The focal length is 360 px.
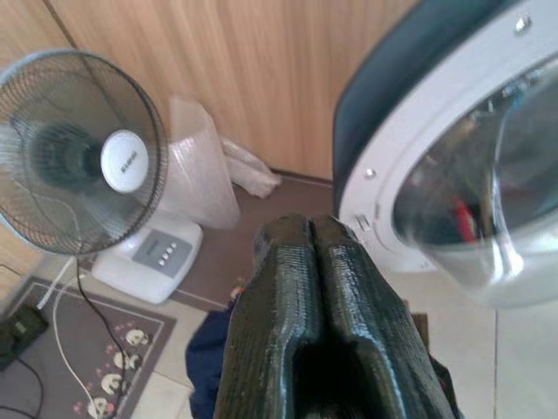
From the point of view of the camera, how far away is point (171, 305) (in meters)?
0.861

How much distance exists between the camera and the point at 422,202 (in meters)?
0.366

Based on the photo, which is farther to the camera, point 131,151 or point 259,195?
point 259,195

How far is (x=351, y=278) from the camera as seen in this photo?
64 millimetres

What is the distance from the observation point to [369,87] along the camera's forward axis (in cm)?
28.4

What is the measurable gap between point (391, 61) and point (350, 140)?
7.1cm

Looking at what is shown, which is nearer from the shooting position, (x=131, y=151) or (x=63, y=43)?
(x=131, y=151)

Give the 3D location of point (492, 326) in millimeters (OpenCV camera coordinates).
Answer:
(439, 248, 744)

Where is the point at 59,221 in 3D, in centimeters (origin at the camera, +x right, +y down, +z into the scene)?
(-36.4, 2.2, 57.8)

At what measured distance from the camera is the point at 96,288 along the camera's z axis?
90.9 cm

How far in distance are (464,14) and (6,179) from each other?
1.897ft

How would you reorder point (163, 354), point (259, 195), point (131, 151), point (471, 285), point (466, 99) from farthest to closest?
1. point (259, 195)
2. point (163, 354)
3. point (131, 151)
4. point (471, 285)
5. point (466, 99)

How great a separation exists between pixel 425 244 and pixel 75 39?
0.958 meters

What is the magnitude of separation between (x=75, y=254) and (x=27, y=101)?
246 millimetres

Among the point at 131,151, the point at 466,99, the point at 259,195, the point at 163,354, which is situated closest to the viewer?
the point at 466,99

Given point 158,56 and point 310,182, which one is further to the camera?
point 310,182

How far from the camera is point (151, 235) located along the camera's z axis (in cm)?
91.0

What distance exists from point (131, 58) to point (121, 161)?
0.444 metres

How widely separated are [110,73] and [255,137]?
1.364ft

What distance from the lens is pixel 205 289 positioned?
869 millimetres

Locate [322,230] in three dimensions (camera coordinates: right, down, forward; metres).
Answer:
(0.009, 0.005, 0.083)

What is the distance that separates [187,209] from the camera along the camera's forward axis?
909mm

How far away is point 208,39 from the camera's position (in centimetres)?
74.4
